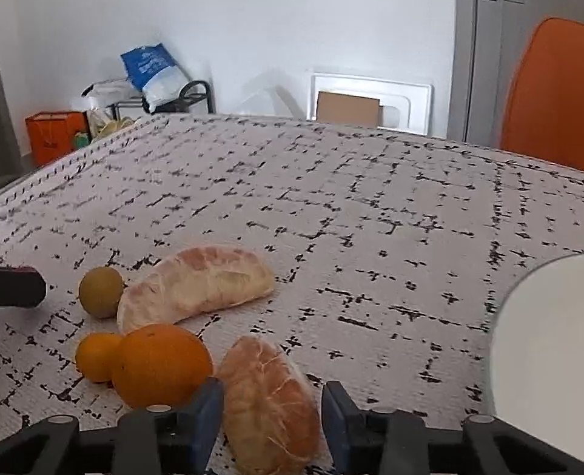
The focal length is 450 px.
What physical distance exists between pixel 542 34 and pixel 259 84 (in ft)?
4.646

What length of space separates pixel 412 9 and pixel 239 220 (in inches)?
58.10

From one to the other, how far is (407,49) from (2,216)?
1.520 m

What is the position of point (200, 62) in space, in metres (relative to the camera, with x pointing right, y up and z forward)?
(-0.398, 0.790, 1.895)

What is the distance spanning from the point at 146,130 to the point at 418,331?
419 millimetres

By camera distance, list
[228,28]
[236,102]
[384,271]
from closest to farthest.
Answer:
1. [384,271]
2. [228,28]
3. [236,102]

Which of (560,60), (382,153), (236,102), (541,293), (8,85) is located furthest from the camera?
(8,85)

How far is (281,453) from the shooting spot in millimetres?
121

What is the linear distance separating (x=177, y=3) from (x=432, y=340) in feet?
6.560

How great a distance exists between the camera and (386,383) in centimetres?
18.9

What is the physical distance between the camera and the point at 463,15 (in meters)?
1.361

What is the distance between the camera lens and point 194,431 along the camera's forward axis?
3.62 inches

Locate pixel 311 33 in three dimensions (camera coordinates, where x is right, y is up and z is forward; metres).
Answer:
(0.081, 0.800, 1.643)

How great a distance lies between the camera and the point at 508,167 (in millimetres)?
391

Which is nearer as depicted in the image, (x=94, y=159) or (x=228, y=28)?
(x=94, y=159)

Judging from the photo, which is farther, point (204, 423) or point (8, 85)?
point (8, 85)

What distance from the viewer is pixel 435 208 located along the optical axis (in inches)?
12.56

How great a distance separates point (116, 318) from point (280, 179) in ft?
0.604

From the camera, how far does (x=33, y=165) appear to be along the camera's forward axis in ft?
7.950

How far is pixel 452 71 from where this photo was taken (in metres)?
1.483

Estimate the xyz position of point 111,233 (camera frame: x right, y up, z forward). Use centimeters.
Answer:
(-12.6, 0.5, 29.9)

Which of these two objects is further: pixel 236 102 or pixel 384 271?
pixel 236 102

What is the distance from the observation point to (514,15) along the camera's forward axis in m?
1.283
